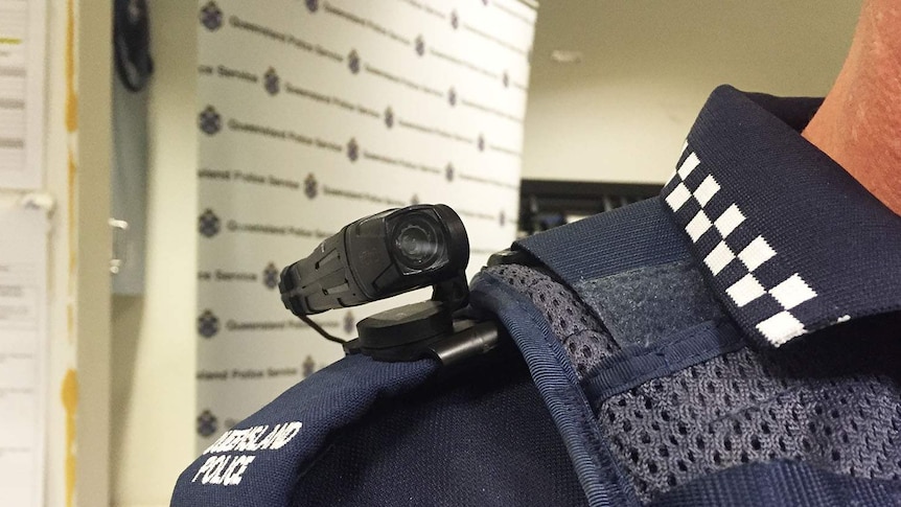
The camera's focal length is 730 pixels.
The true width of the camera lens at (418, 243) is 1.6 centimeters.
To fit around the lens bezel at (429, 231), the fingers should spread 1.9 centimeters.
